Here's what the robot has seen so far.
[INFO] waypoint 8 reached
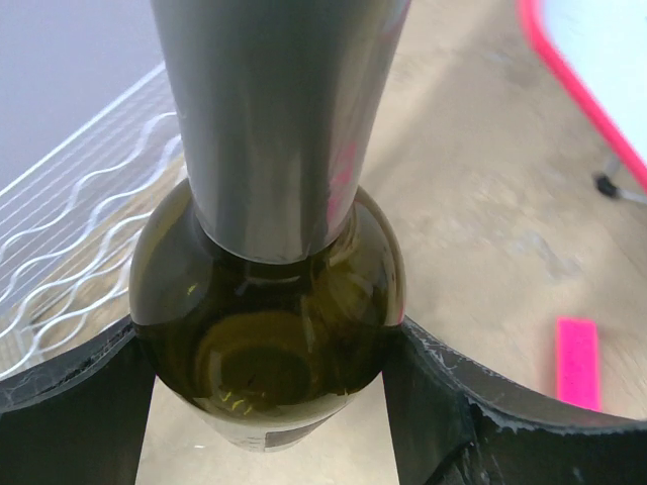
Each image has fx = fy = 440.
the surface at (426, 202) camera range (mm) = 448
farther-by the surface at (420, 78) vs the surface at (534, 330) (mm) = 173
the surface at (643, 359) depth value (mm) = 334
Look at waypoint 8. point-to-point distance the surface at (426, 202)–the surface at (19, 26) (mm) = 428
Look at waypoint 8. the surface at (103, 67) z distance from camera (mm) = 463
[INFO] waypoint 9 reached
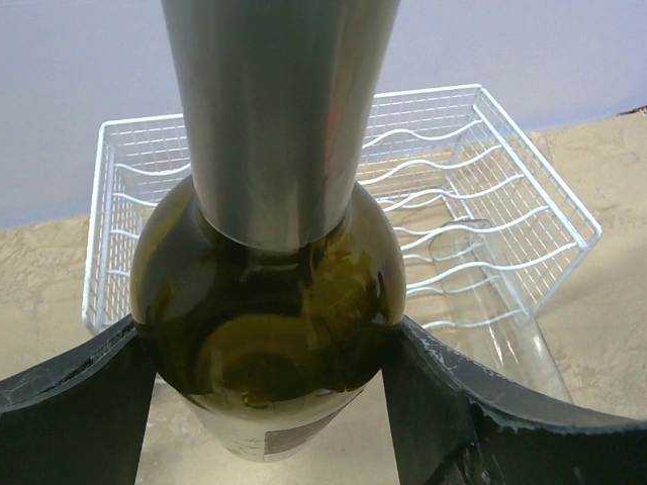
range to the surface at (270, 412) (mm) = 104
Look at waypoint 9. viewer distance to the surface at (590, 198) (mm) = 576
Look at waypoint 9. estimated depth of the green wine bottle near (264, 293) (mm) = 92
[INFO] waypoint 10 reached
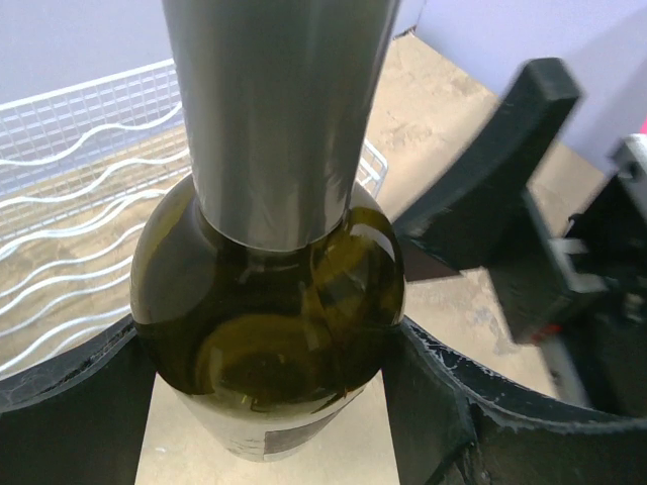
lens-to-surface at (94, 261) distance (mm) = 423
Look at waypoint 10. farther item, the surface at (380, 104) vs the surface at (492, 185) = surface at (380, 104)
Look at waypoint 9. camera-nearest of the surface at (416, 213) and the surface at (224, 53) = surface at (224, 53)
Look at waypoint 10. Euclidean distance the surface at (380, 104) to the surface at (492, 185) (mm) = 528
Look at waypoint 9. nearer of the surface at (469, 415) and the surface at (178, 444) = surface at (469, 415)
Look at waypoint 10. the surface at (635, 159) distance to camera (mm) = 133
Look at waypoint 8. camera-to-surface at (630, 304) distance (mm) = 355
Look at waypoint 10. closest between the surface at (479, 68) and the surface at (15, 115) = surface at (15, 115)
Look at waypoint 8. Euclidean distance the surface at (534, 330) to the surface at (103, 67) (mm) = 502
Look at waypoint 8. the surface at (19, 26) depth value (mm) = 390
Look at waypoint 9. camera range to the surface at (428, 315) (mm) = 444
